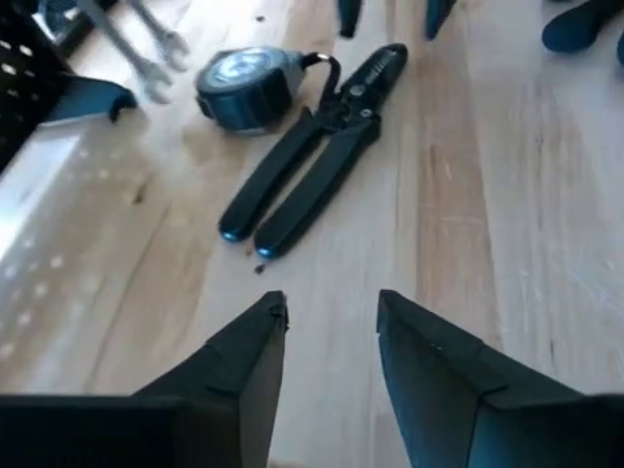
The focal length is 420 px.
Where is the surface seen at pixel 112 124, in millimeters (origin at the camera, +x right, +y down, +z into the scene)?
(-163, -89, 336)

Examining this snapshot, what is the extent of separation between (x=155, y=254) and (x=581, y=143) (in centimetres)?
21.7

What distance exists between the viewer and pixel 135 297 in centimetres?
21.4

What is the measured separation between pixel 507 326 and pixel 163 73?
0.341 metres

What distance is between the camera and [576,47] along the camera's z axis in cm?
22.0

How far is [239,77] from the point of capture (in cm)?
25.1

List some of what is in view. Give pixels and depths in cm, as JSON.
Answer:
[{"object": "silver wrench", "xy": [147, 73], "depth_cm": 37.4}, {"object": "pliers", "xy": [337, 169], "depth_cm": 21.3}]

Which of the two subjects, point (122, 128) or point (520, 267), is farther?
point (122, 128)

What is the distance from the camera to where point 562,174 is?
0.606 ft

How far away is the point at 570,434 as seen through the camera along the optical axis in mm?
43

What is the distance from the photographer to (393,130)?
233mm

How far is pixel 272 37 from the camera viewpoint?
344 mm

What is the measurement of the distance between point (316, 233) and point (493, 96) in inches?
4.75

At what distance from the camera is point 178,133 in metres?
0.298

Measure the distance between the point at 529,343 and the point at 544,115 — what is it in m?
0.120

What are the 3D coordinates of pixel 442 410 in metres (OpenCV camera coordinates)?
(0.022, 0.029, 0.070)

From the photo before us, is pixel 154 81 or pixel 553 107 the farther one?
pixel 154 81

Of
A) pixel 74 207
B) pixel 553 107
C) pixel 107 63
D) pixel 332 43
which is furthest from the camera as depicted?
pixel 107 63
